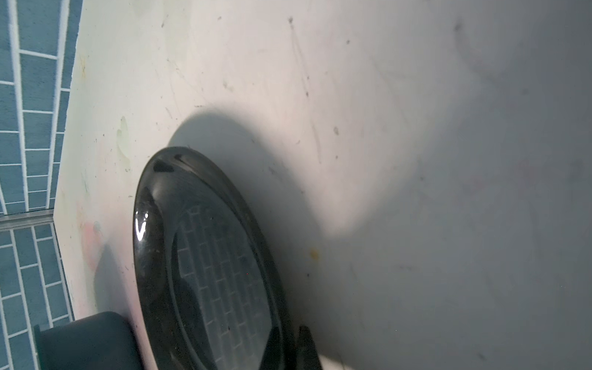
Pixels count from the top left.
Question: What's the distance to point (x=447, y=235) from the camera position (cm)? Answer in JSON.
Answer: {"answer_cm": 6.4}

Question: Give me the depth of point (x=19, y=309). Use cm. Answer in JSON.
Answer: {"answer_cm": 62.1}

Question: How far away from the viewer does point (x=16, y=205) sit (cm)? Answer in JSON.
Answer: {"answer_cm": 62.3}

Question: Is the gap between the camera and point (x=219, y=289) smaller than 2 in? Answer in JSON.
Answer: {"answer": false}

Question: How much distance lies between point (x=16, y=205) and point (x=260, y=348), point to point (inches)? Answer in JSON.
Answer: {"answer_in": 34.7}

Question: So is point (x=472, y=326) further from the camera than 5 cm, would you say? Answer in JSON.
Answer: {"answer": true}

